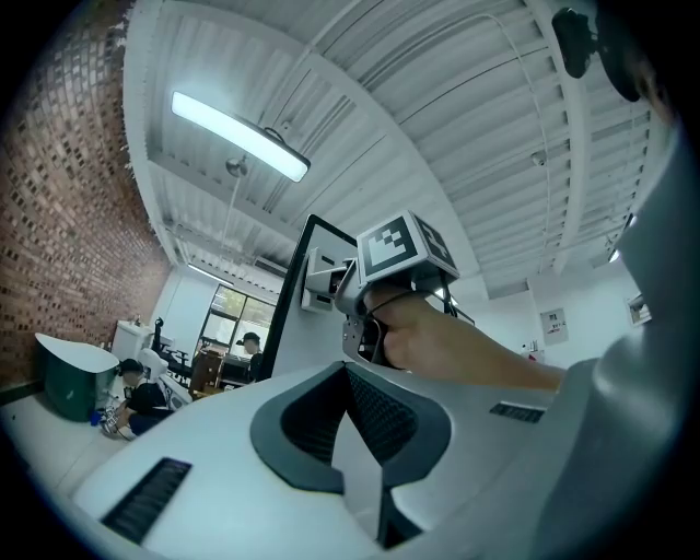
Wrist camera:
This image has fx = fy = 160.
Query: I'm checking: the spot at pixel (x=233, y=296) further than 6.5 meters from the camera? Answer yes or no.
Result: No
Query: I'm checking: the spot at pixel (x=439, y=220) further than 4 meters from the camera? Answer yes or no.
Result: No
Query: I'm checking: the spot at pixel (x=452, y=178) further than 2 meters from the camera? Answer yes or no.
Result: No
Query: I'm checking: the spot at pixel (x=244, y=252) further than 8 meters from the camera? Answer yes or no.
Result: No
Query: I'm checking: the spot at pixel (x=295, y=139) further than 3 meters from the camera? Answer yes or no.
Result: No
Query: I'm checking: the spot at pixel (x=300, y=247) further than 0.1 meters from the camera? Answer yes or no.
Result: Yes
